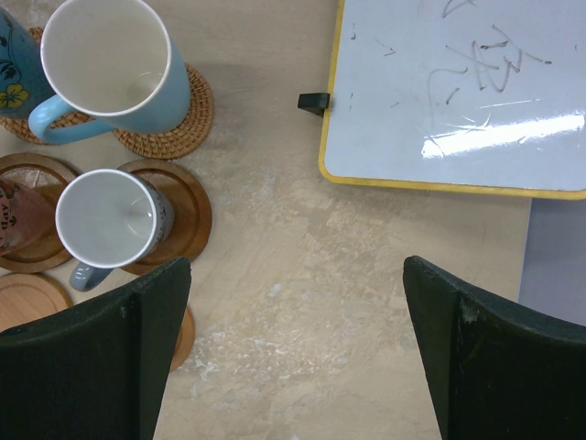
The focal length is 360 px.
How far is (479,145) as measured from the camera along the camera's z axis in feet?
0.864

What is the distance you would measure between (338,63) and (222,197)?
0.163 metres

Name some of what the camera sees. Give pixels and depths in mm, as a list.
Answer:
- coasters (188, 214): 336 mm

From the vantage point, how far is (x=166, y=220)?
0.909 ft

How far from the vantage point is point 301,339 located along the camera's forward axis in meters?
0.353

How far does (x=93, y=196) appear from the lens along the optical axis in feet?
0.875

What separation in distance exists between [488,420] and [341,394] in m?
0.299

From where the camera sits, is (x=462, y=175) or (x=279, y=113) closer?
(x=462, y=175)

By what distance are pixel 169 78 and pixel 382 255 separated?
24.3 centimetres

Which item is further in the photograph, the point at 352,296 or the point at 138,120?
the point at 352,296

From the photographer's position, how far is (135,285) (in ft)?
0.357

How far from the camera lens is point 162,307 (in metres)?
0.120

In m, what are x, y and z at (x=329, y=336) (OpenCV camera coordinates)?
(0.030, 0.110, 0.355)

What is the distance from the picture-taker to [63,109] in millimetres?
237

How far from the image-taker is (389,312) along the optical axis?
35.9 centimetres

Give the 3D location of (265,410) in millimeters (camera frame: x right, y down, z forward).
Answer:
(-34, 182, 352)

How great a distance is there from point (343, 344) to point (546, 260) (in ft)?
0.758

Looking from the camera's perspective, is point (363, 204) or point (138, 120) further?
point (363, 204)
